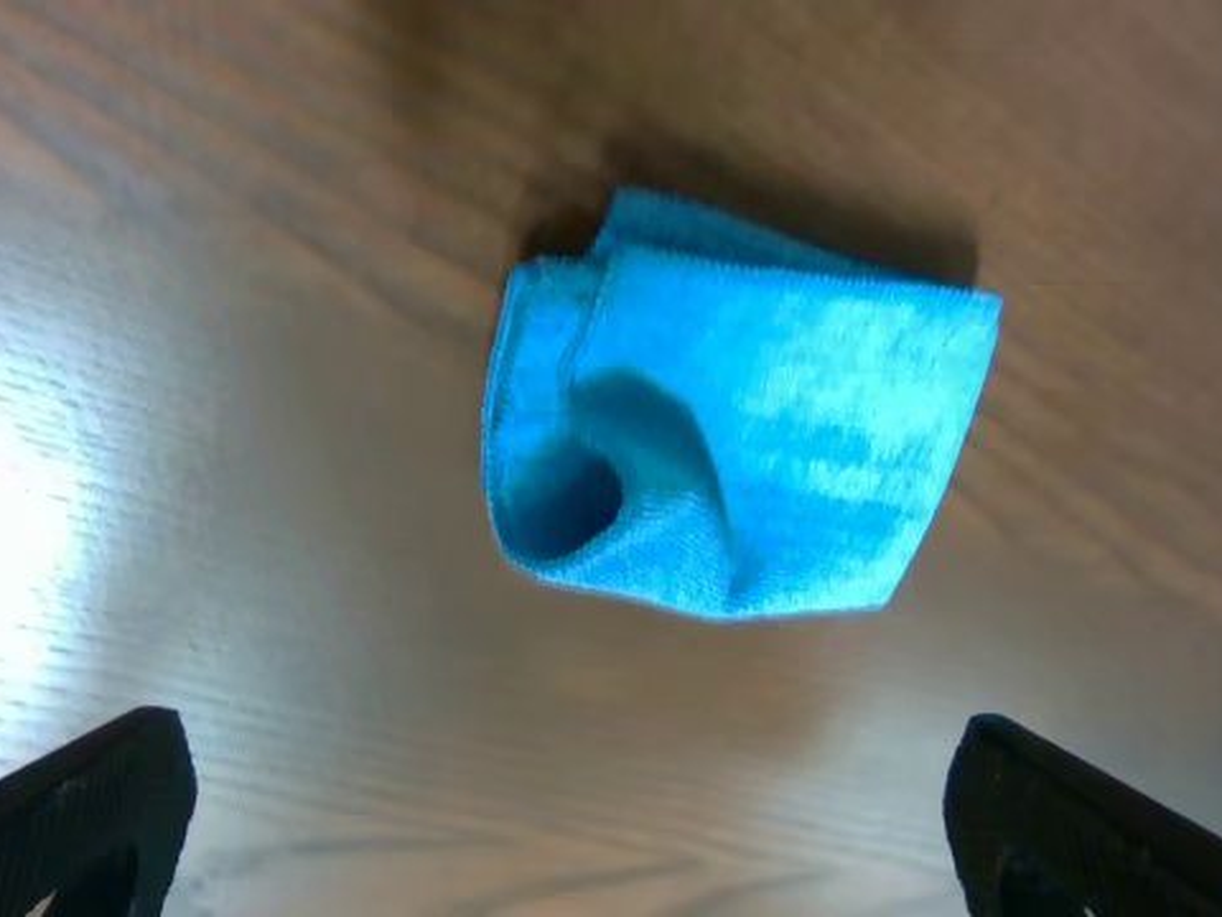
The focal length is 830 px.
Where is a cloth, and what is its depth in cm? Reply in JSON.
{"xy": [739, 378], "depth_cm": 23.5}
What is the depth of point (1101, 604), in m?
0.383
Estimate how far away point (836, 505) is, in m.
0.264
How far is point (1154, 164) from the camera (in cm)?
29.2
